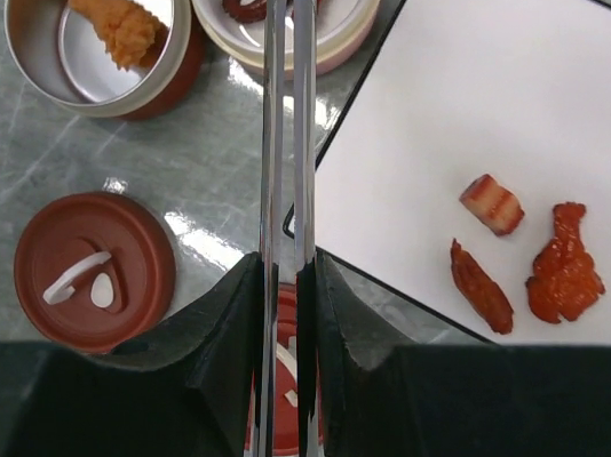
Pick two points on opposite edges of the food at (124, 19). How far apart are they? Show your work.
Physical size ≈ 3.2 cm
Edge pixels: (100, 38), (141, 6)
Apparent size = √((141 - 100)² + (38 - 6)²) = 52 px
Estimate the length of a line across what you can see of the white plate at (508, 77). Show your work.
Physical size ≈ 21.1 cm
Edge pixels: (436, 312), (600, 5)
Apparent size = √((600 - 436)² + (312 - 5)²) = 348 px
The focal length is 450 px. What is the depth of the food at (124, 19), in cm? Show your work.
Depth = focal length · physical size / apparent size = 450 · 3.2 / 52 = 27.7 cm
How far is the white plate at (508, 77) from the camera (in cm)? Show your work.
Depth = focal length · physical size / apparent size = 450 · 21.1 / 348 = 27.3 cm
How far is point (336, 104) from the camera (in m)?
0.304
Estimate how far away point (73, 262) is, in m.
0.314
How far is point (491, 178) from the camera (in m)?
0.271
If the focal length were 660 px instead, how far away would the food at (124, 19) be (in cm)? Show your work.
Depth = focal length · physical size / apparent size = 660 · 3.2 / 52 = 40.6 cm
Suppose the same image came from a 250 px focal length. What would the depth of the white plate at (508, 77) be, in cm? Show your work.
Depth = focal length · physical size / apparent size = 250 · 21.1 / 348 = 15.2 cm
